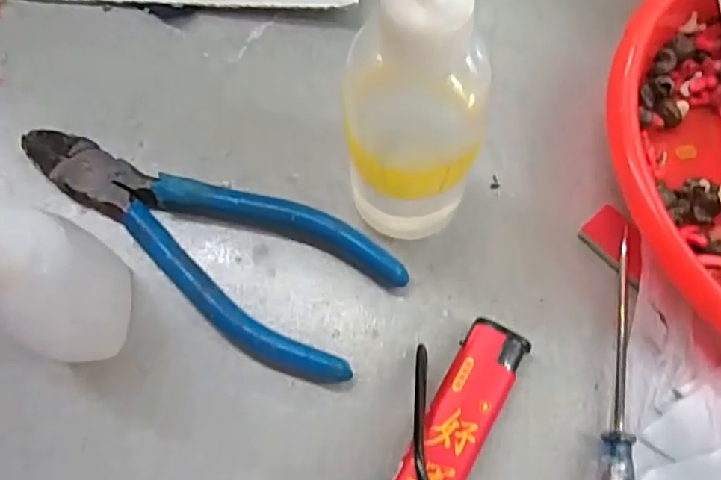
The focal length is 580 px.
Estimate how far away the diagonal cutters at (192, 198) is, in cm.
18.6
